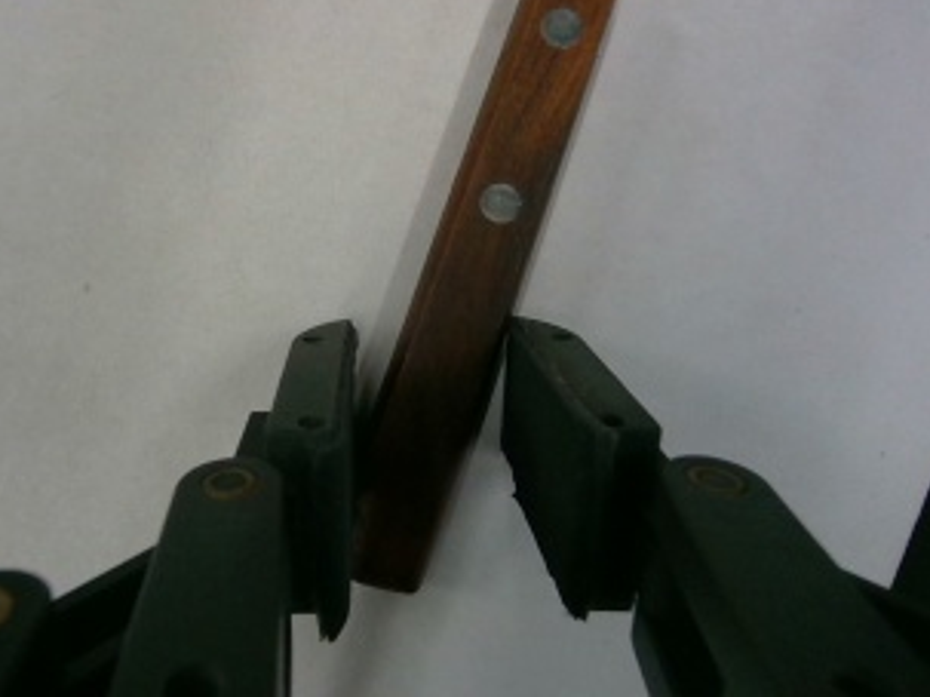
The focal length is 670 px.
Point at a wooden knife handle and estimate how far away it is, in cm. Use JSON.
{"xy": [434, 397], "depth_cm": 9.9}
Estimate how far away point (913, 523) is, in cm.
11.0
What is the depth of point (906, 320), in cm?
10.9
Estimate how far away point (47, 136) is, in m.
0.109
